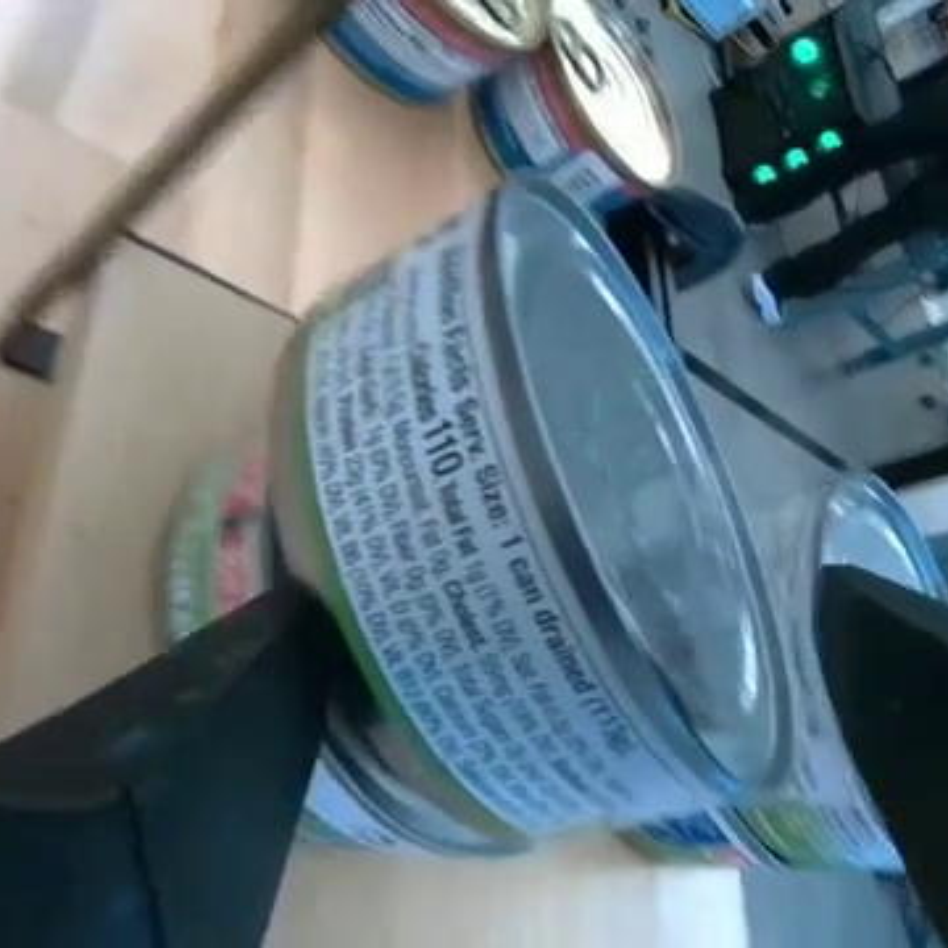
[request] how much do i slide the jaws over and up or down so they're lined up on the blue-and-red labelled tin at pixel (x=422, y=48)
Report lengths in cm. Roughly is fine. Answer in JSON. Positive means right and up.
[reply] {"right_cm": -3, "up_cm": 9}
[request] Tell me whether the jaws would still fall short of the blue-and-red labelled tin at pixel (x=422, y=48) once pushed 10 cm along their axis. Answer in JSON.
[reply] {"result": true}
